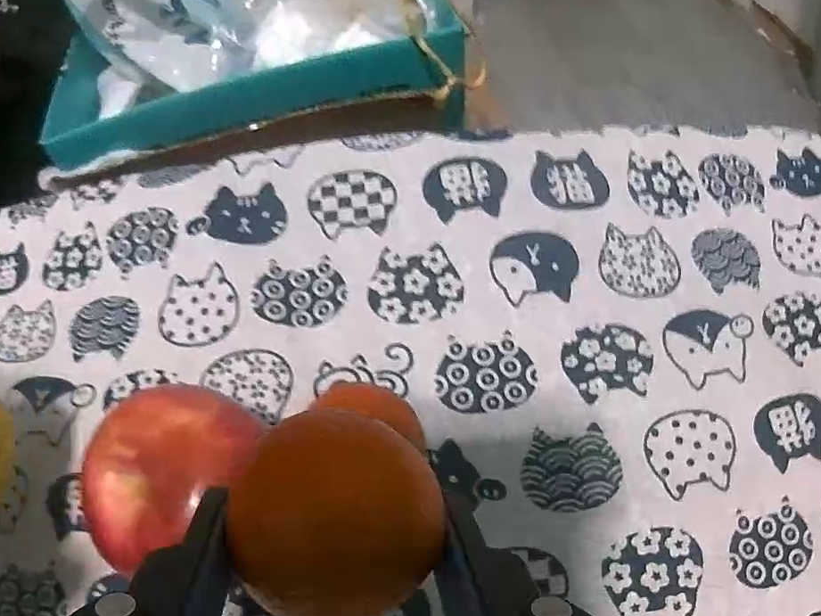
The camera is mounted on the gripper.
**Question:** Would sliding the orange at (333,508) a little leftward in the image bring it nearer to the apple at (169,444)?
**Answer:** yes

**Question:** Suppose the robot spins its wrist half a turn around the camera's viewing axis. Would the apple then appear left or right of the orange at (333,508)?
**Answer:** right

